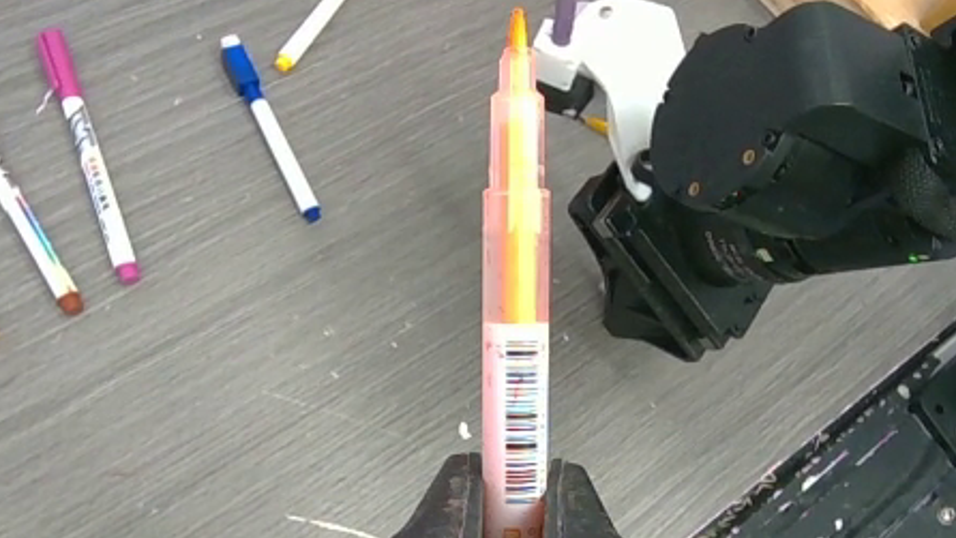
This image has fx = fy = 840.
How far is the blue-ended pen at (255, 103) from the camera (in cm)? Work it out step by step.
Physical span ≈ 11.1 cm
Edges: (224, 36), (311, 221)
Span in pixels = √((311 − 224)² + (221 − 36)²) = 204 px
Distance from the camera = focal length × physical span ÷ span in pixels = 840 × 11.1 ÷ 204 = 45.7 cm
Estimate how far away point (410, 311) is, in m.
0.44
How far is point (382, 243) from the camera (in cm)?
44.8
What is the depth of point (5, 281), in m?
0.39
